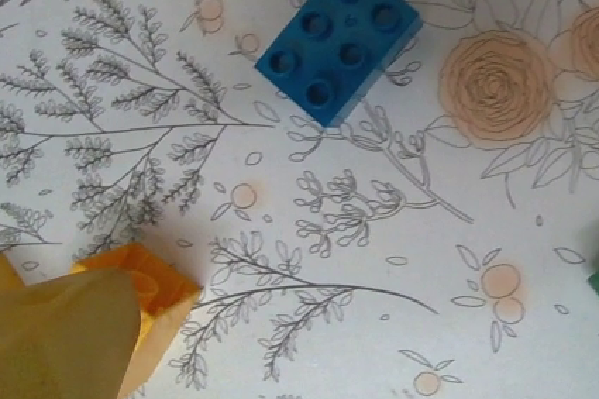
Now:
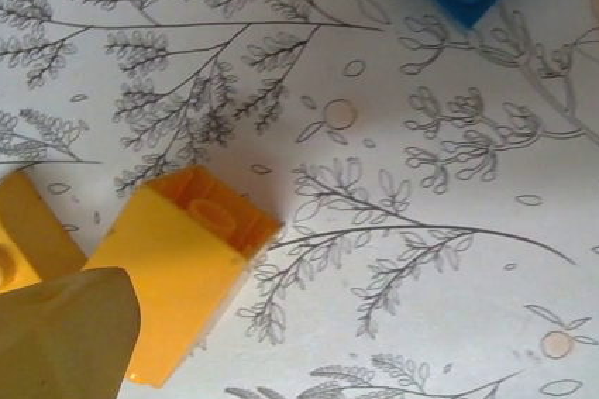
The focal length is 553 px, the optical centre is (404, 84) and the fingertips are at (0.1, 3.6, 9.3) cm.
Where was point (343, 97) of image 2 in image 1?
[245, 182]
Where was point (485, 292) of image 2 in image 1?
[365, 340]
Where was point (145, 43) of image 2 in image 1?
[94, 146]
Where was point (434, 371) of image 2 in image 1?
out of view
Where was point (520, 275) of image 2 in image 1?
[393, 324]
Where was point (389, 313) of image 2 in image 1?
[289, 360]
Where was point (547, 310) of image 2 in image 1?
[417, 354]
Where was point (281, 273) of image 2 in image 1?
[202, 328]
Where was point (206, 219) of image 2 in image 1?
[135, 286]
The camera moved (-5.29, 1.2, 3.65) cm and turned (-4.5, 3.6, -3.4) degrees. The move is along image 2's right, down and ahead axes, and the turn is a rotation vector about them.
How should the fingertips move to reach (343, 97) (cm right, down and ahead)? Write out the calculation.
Same point in image 1: (245, 182)
Lens distortion: small
Corrected for the turn = (245, 182) rotated by (4.5, -3.6, 3.4) degrees = (204, 129)
Disparity in x = 204 - 343 = -139 px
Pixels from centre = 204 - 404 = -200 px
Depth = (focal length * move right - pixels from centre * move ahead) / disparity = (553 * (-5.29) - (-200) * 3.65) / (-139) = (-2925.37 - (-730)) / (-139) = -2195.37 / (-139) = 15.8 cm
Right of the camera = (x - centre x) * depth / focal length = (343 - 404) * 15.8 / 553 = -1.7 cm
Down from the camera = (y - centre y) * depth / focal length = (97 - 84) * 15.8 / 553 = 0.4 cm
Offset = (right, down, depth) - fingertips = (-1.7, 0.4, 15.8) - (0.1, 3.6, 9.3) = (-1.8, -3.2, 6.5) cm
Is that point where the fingertips would close? no
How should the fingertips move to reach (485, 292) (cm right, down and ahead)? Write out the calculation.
Same point in image 1: (365, 340)
Lens distortion: small
Corrected for the turn = (365, 340) rotated by (4.5, -3.6, 3.4) degrees = (318, 287)
Disparity in x = 318 - 485 = -167 px
Pixels from centre = 318 - 404 = -86 px
Depth = (focal length * move right - pixels from centre * move ahead) / disparity = (553 * (-5.29) - (-86) * 3.65) / (-167) = (-2925.37 - (-313.9)) / (-167) = -2611.47 / (-167) = 15.6 cm
Right of the camera = (x - centre x) * depth / focal length = (485 - 404) * 15.6 / 553 = 2.3 cm
Down from the camera = (y - centre y) * depth / focal length = (292 - 84) * 15.6 / 553 = 5.9 cm
Offset = (right, down, depth) - fingertips = (2.3, 5.9, 15.6) - (0.1, 3.6, 9.3) = (2.2, 2.3, 6.3) cm
Is that point where the fingertips would close? no
